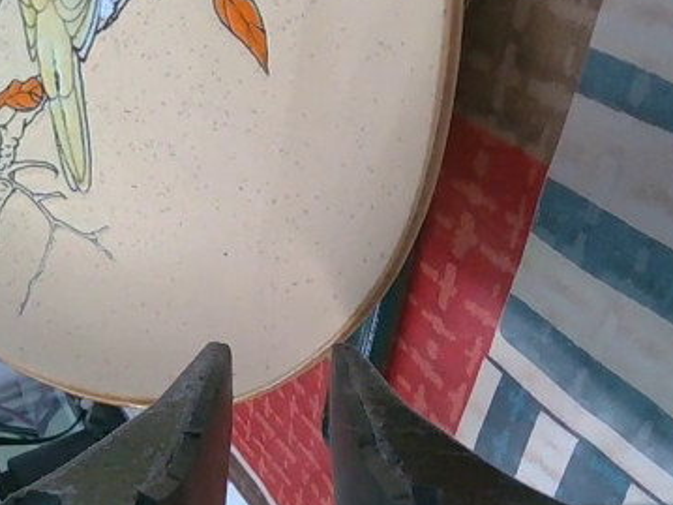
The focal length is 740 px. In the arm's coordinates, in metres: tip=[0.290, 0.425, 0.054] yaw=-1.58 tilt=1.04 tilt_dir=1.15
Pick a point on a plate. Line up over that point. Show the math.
Plate: pixel (162, 214)
Going straight down, the gripper lands at: (428, 295)
Gap right in the picture ~ -0.052 m
Gap up in the picture ~ 0.010 m
Picture right, in the arm's axes = (cos(yaw), sin(yaw)) = (cos(-1.58), sin(-1.58)) = (-0.009, -1.000)
Picture up, in the arm's axes = (-sin(yaw), cos(yaw)) = (1.000, -0.009)
Move = gap right * picture right + gap up * picture up = -0.052 * (-0.009, -1.000) + 0.010 * (1.000, -0.009) = (0.010, 0.052) m
Target = tip + move = (0.290, 0.425) + (0.010, 0.052) = (0.300, 0.477) m
Distance to move = sqrt(0.010**2 + 0.052**2) = 0.053 m
Lined up before the move (within 0.02 m)? 0.053 >= 0.02, so no
